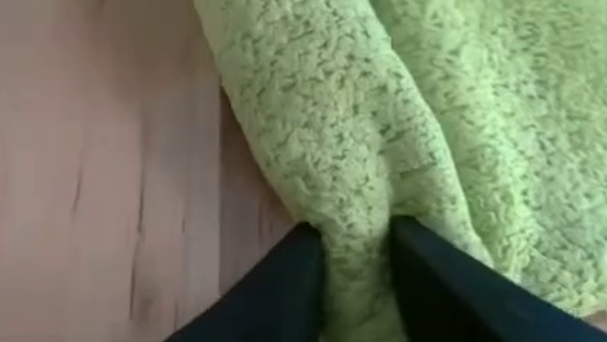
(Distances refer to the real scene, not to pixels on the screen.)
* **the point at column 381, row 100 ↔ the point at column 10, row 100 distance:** 7 centimeters
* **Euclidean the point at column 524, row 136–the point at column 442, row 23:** 4 centimeters
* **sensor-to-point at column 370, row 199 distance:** 10 centimeters
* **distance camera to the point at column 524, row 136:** 13 centimeters
